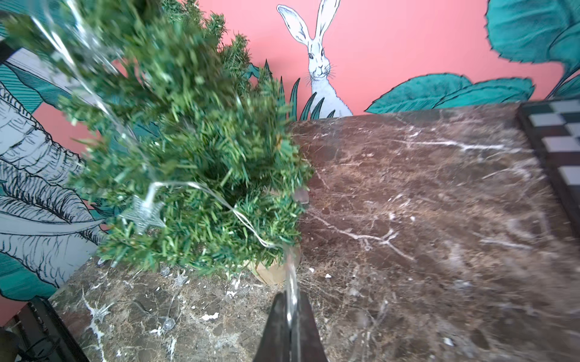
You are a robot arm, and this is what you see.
how far away is the spot at column 240, row 18 from the silver star at column 142, row 215
(in centimeters) 63.1
Order the spot at column 505, row 164 and the silver star at column 142, row 215 by distance to the camera: which is closest? silver star at column 142, row 215
Find the depth of the spot at column 240, row 18. (in centimeters) 57.9
At what distance from the camera does the spot at column 314, row 14 appear (centimeters)? 50.5
Tell me the distance from the viewpoint to the spot at column 208, row 147. (in centimeters) 16.6
need distance the spot at column 319, row 108 to the spot at column 505, row 164
(in centimeters) 46.3
In this picture, how far from the camera is the spot at column 70, row 297 (centimeters)? 46.9
